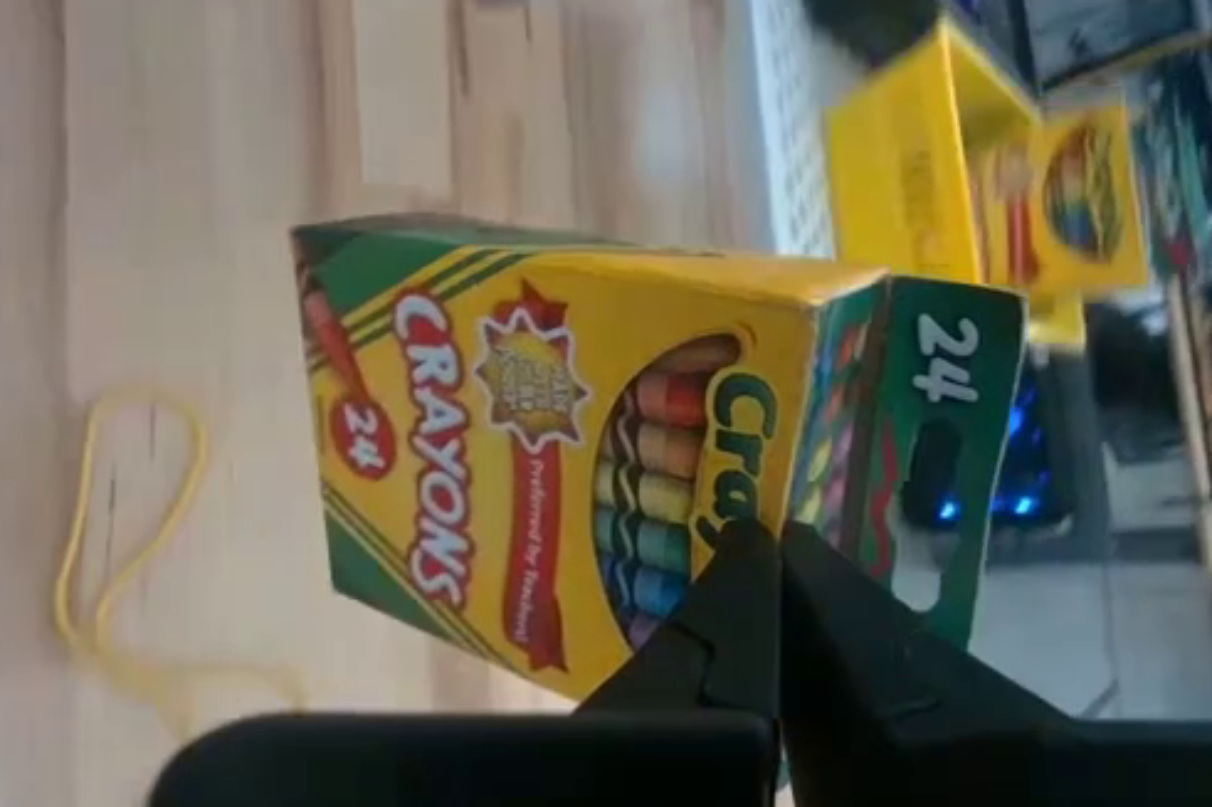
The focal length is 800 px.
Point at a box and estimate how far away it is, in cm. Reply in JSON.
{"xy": [591, 396], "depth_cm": 11.4}
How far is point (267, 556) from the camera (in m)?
0.265
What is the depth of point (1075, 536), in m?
2.566
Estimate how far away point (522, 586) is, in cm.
12.9
